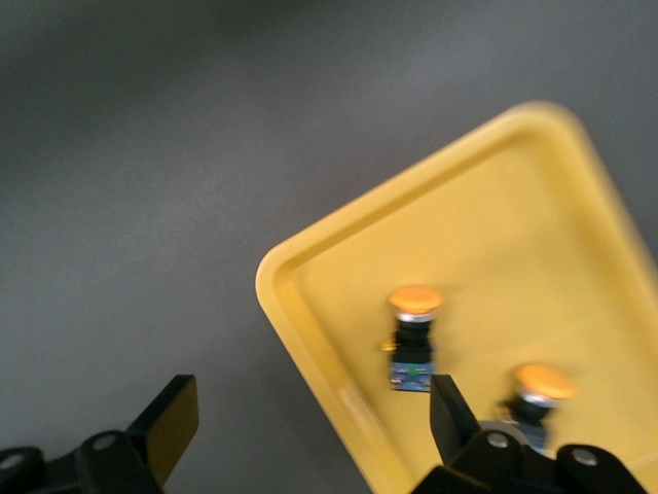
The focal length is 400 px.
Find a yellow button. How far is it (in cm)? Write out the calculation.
Position in the image: (409, 298)
Endpoints: (390, 300), (442, 300)
Size in pixels = 442 - 390 = 52 px
True size ≈ 4.1 cm
Distance from the camera = focal length * true size / size in pixels = 400 * 4.1 / 52 = 31.5 cm
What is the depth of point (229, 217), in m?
0.345
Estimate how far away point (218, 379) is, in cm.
37.0
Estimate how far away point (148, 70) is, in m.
0.333
